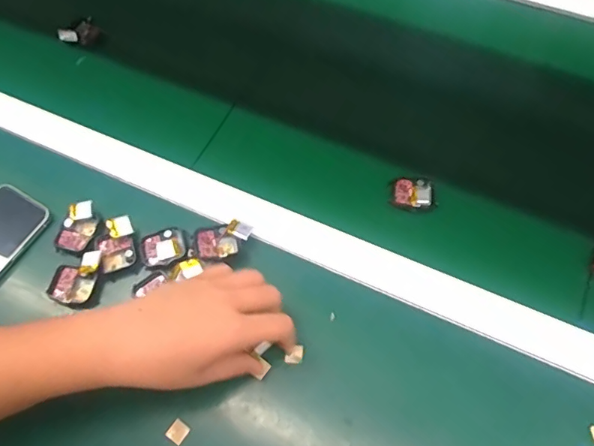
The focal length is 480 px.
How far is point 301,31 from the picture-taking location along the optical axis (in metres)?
0.693

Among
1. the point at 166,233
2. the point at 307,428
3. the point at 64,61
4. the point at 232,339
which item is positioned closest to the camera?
the point at 232,339

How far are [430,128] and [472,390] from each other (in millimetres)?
423

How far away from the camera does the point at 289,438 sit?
403 mm

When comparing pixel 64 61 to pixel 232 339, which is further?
pixel 64 61

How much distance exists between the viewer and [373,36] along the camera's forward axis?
0.673 metres

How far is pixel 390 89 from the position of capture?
0.710 m

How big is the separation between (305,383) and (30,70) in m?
0.524

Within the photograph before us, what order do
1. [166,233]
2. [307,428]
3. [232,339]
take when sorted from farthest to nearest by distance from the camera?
[166,233] → [307,428] → [232,339]

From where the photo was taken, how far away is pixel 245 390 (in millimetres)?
420

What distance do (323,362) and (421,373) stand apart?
0.281 feet

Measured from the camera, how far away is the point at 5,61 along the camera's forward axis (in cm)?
61.5

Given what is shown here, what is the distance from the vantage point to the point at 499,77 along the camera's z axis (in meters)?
0.668

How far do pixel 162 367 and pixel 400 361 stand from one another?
203mm

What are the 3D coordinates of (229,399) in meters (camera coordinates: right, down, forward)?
(-0.059, 0.153, 0.417)

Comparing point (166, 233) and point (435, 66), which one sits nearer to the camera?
point (166, 233)

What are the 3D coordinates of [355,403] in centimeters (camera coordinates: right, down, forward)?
(5.0, 15.4, 41.3)

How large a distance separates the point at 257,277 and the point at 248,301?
0.028 m

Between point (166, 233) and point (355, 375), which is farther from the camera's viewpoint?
point (166, 233)

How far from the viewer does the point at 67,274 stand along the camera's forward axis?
465 mm

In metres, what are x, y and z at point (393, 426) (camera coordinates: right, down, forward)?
(0.081, 0.171, 0.405)

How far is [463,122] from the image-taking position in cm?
70.7

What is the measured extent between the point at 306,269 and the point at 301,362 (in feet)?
0.277
